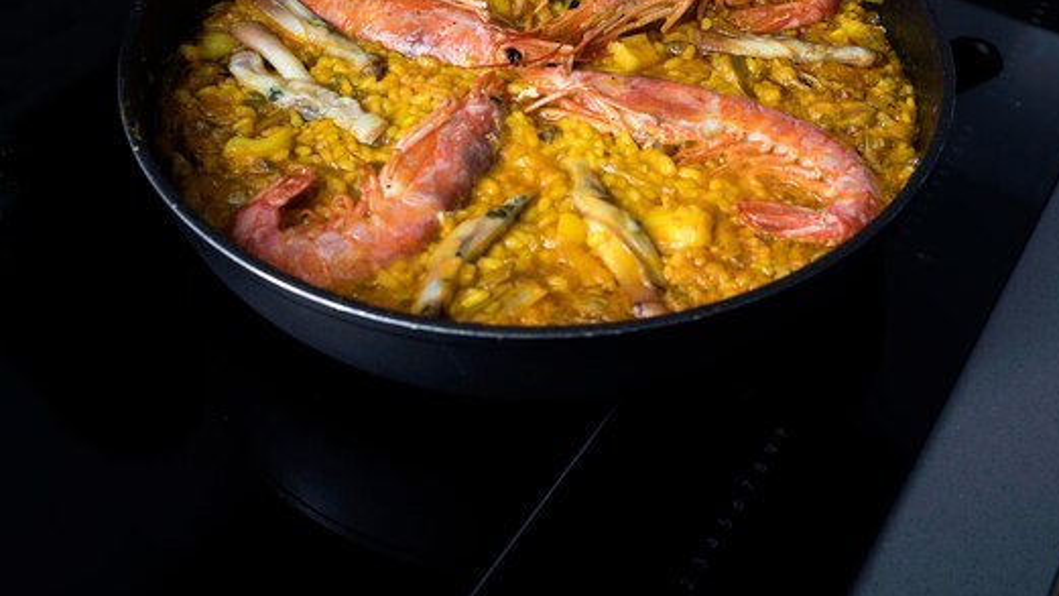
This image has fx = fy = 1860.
range to the paella rice near 529,137 (centimetres): 63
camera-to-surface at 883,322 distance (centimetres): 62
the surface at 301,25 distance to camera (centimetres): 66
measured depth of the surface at 1027,196 (centimetres): 66
